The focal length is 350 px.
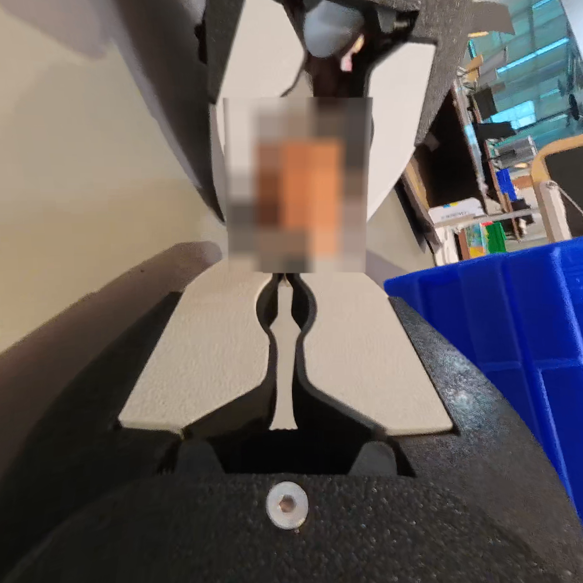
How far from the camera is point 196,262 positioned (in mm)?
154

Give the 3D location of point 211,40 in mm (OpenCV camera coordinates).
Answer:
(-29, -92, 119)

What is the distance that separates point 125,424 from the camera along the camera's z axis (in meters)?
0.07

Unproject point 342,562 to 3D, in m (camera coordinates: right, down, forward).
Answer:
(0.006, 0.034, 0.048)

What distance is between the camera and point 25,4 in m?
0.11

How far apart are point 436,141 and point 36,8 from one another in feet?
1.91

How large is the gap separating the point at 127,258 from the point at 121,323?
0.02m

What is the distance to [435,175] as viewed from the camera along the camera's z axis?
23.16 inches

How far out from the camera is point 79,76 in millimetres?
122

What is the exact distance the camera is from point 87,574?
46 mm

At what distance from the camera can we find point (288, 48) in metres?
0.12

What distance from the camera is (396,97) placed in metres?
0.14

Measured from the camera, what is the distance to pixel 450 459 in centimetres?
6.3

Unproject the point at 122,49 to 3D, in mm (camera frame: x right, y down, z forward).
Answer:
(-72, -103, 139)

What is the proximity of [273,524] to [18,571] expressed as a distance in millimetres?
32
